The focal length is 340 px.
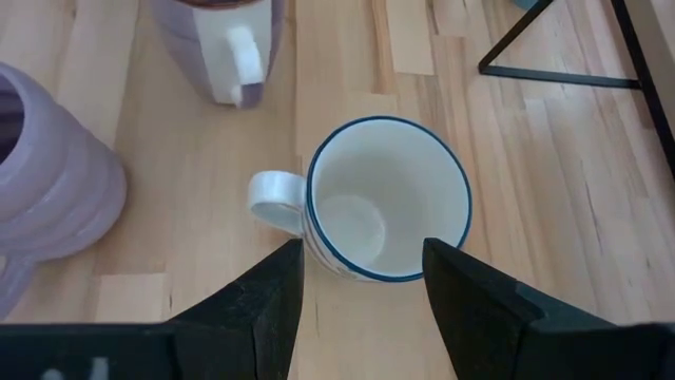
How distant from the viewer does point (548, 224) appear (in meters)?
0.307

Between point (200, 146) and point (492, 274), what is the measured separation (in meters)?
0.244

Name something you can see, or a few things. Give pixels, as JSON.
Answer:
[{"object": "white mug", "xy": [385, 201]}]

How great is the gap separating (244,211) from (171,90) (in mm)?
119

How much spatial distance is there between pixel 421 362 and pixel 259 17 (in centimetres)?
25.7

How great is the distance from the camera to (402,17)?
1.147 ft

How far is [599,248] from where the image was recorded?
30.9 centimetres

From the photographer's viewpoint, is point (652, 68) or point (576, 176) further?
point (576, 176)

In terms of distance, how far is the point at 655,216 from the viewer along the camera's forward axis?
33.2cm

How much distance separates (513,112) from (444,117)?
76 millimetres

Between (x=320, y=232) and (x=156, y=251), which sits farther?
(x=156, y=251)

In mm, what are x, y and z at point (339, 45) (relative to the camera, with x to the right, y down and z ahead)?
(4, -139, 324)

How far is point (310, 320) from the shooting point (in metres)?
0.245

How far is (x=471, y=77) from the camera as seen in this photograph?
13.48 inches

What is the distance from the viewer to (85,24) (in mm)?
283

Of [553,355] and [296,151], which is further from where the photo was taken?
[296,151]

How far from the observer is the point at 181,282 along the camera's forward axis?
23.7 centimetres

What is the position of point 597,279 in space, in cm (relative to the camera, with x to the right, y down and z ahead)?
(23.1, 7.7, 30.0)
